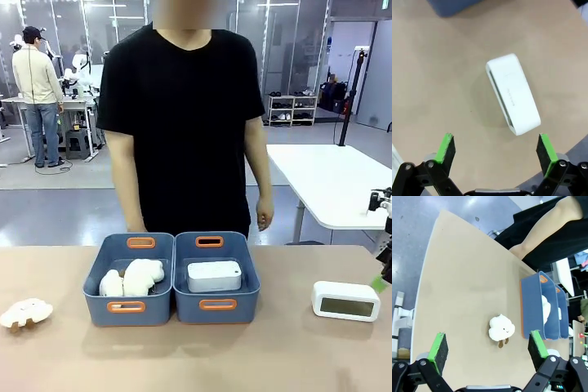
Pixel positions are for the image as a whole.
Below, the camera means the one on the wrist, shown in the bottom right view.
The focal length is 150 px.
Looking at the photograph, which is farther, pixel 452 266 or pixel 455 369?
pixel 452 266

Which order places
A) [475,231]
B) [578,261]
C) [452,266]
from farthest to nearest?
[578,261] > [475,231] > [452,266]

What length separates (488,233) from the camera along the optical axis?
1.912m

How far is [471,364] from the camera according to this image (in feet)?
1.155

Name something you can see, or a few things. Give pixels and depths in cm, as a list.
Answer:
- loose plush (501,326): 41.2 cm

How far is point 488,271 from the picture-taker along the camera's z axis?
1.556 feet

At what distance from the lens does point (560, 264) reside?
1301 mm

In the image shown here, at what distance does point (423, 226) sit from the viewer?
3.974 ft

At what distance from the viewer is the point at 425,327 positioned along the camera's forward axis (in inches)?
11.22

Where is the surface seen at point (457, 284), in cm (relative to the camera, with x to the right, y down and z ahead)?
(-8.4, -2.4, 37.2)

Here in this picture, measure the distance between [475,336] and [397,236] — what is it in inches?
44.61

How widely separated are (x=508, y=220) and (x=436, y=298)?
2522 mm

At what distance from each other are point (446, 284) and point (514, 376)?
1.273ft

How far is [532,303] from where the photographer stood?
1.777 feet

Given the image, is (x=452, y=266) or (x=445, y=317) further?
(x=452, y=266)

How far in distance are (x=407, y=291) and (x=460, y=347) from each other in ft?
2.924

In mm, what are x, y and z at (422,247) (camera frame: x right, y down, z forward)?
(-595, -415, 1172)

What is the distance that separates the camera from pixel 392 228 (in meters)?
0.973
